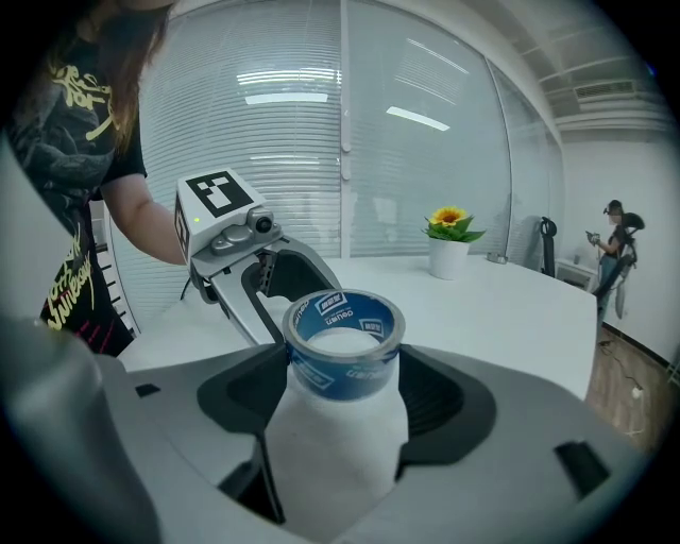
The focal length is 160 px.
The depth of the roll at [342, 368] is 8.8 centimeters.
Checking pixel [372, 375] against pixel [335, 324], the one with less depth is pixel [372, 375].
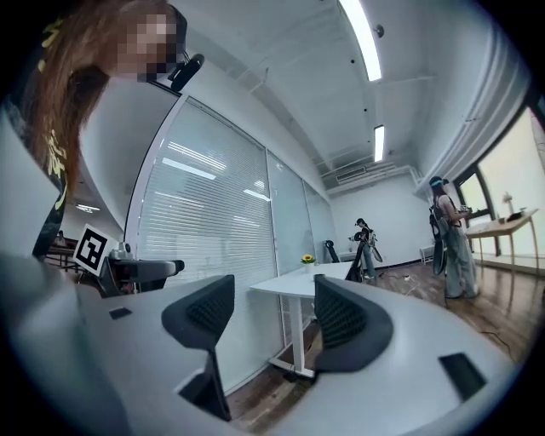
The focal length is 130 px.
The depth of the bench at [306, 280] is 92.8 centimeters.
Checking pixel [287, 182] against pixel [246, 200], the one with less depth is pixel [246, 200].
